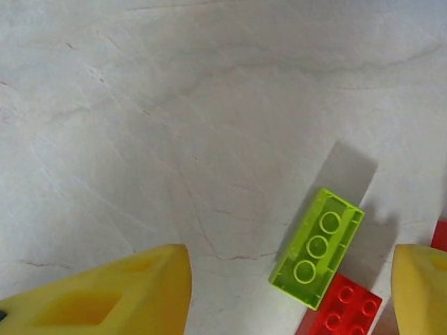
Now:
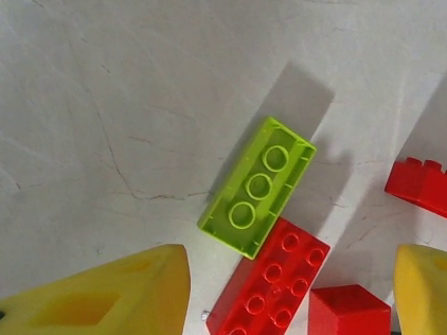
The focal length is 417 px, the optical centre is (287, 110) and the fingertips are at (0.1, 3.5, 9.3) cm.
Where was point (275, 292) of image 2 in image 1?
out of view
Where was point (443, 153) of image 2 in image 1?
out of view
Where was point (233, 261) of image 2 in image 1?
[300, 312]
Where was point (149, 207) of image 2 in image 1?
[230, 266]
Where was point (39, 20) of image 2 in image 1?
[147, 125]
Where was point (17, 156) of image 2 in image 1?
[133, 227]
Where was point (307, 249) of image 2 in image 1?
[361, 301]
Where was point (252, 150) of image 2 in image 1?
[310, 216]
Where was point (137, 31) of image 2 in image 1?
[216, 126]
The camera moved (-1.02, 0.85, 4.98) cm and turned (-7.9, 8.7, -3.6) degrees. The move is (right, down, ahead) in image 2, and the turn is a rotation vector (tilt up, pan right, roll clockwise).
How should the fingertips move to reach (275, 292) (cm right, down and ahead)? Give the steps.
In image 1: out of view, so can't triangulate
Depth by eye ≈ 19.7 cm
Right of the camera = (x - centre x) · depth / focal length = (275 - 287) · 19.7 / 417 = -0.6 cm
Down from the camera = (y - centre y) · depth / focal length = (292 - 110) · 19.7 / 417 = 8.6 cm
From the fingertips = (right, down, depth) - fingertips = (-0.6, 8.6, 19.7) - (0.1, 3.5, 9.3) = (-0.7, 5.1, 10.4) cm
Between the fingers? no
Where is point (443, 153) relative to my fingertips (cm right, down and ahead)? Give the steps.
In image 1: out of view, so can't triangulate
Depth by eye ≈ 26.1 cm
Right of the camera = (x - centre x) · depth / focal length = (443 - 287) · 26.1 / 417 = 9.8 cm
Down from the camera = (y - centre y) · depth / focal length = (153 - 110) · 26.1 / 417 = 2.7 cm
From the fingertips = (right, down, depth) - fingertips = (9.8, 2.7, 26.1) - (0.1, 3.5, 9.3) = (9.7, -0.8, 16.8) cm
Between the fingers? no
